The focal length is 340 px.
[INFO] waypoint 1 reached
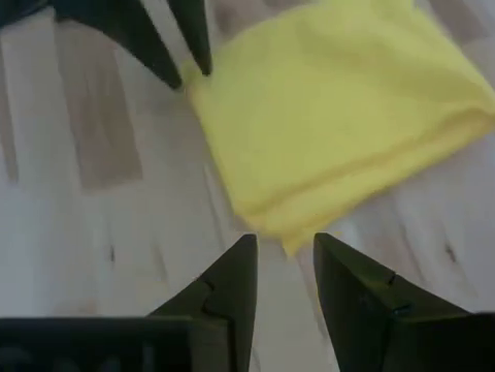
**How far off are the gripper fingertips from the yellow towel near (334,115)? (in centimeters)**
approx 17.3 cm

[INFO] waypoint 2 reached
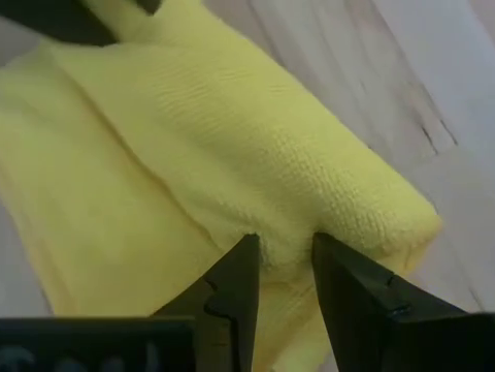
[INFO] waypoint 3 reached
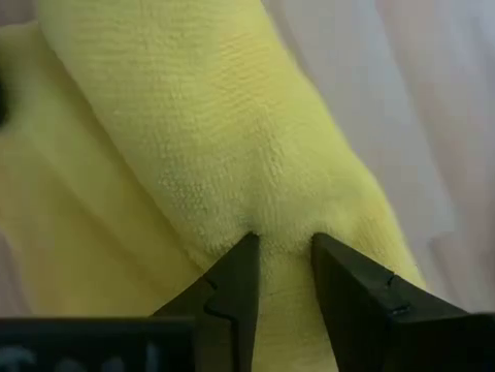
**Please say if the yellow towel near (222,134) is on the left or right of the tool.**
Going by the photo, left.

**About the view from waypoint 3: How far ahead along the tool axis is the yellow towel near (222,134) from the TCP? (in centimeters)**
Approx. 2.0 cm.

